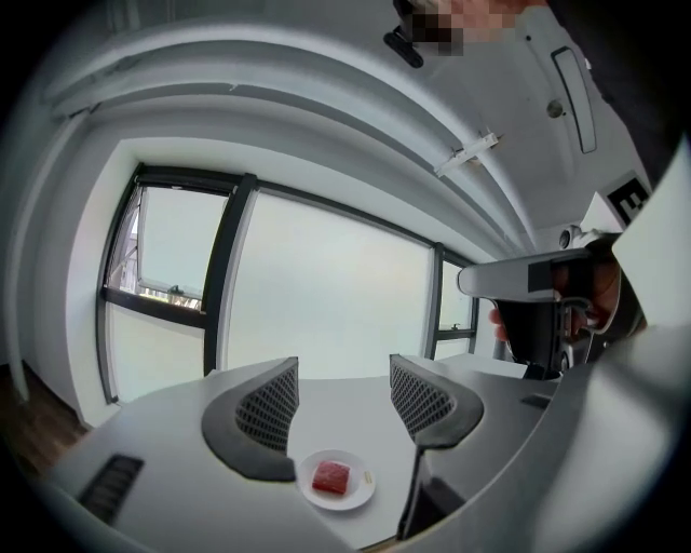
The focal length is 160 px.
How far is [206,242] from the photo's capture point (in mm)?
788

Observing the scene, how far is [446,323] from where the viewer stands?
150.9 cm

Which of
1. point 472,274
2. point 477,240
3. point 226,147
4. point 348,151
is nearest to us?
point 472,274

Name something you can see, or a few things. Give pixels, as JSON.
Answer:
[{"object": "plate", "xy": [361, 494]}, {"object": "meat", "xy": [332, 477]}]

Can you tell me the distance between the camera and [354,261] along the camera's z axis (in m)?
1.149

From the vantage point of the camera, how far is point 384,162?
88.7 centimetres

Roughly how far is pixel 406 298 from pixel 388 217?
0.683m

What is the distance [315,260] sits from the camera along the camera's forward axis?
3.400 ft

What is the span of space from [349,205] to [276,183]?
50.2cm

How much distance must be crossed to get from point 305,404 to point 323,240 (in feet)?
2.977

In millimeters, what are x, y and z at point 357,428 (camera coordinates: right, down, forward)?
(36, 442, 380)

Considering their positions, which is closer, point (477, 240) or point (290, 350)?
point (290, 350)

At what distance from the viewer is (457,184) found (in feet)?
2.932

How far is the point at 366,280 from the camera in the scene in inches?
46.49

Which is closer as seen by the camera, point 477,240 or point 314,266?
point 314,266

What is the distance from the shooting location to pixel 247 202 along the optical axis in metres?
0.825

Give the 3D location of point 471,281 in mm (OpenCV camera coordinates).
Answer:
(104, 2, 115)

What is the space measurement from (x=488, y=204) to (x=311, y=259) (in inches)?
55.87
